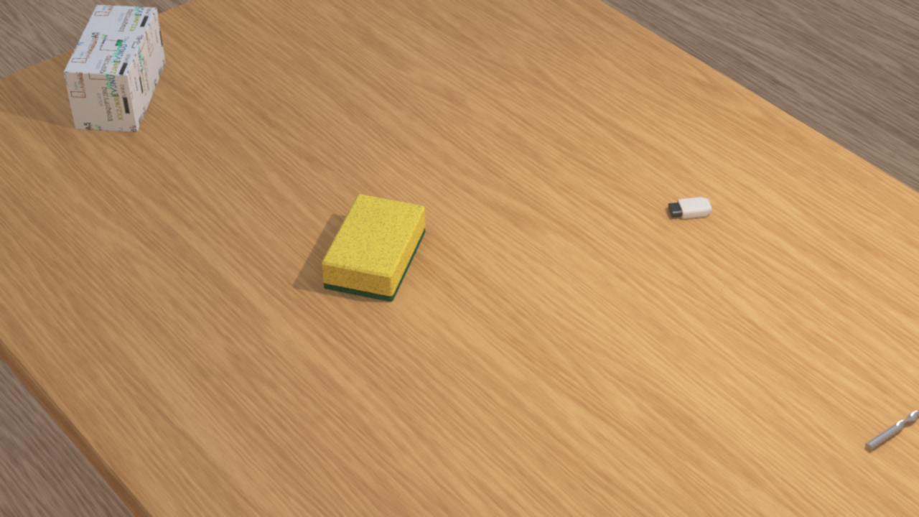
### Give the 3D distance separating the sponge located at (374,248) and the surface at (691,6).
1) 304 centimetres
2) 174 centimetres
2)

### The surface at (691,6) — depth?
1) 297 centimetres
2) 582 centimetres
1)

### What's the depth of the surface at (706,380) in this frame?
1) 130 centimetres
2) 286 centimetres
1)

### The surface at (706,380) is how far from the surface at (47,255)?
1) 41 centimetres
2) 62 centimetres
2)

